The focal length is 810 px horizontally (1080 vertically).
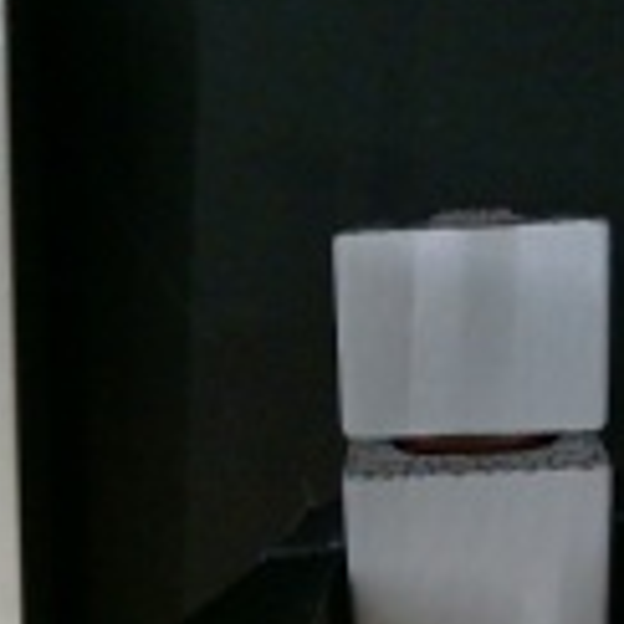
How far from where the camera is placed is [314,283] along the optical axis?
5.87 inches

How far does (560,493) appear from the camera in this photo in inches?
4.02

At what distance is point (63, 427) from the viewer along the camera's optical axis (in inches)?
6.49

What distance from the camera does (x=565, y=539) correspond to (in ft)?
0.338

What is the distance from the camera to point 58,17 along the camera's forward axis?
0.154 metres

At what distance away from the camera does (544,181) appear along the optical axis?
137 mm

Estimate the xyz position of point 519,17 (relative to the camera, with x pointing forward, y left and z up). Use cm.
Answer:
(13.4, -3.5, 3.7)

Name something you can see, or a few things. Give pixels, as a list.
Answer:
- sushi roll [478,304]

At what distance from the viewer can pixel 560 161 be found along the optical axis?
136mm

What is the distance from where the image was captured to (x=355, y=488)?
107mm
